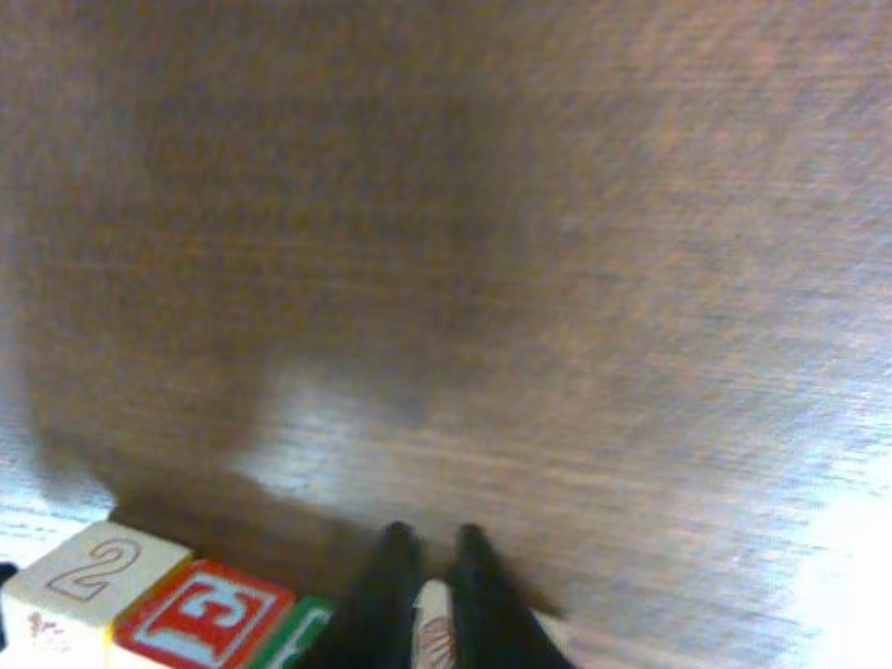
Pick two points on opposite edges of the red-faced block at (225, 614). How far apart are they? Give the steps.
Actual size ≈ 3.3 cm
Edges: (131, 614), (281, 614)
Apparent size = 281 - 131 = 150 px
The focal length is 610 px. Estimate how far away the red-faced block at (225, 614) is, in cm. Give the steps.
Depth = focal length × actual size / apparent size = 610 × 3.3 / 150 = 13.4 cm
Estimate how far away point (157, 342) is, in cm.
13.9
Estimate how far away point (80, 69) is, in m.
0.13
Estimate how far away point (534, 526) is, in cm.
11.9
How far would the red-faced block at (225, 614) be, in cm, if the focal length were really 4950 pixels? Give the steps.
Depth = focal length × actual size / apparent size = 4950 × 3.3 / 150 = 108.9 cm
